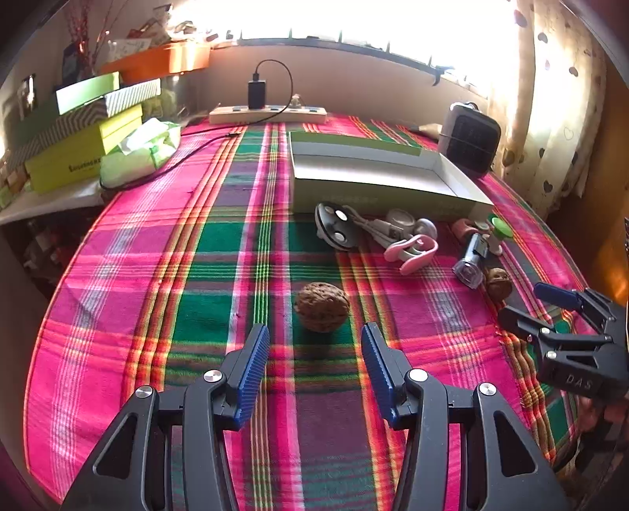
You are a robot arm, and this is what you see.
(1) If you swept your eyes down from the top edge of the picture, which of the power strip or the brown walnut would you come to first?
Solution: the power strip
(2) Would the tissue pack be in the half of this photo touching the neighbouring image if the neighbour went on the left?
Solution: yes
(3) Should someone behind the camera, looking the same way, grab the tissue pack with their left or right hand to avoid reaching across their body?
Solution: left
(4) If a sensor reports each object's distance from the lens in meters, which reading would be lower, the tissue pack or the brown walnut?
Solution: the brown walnut
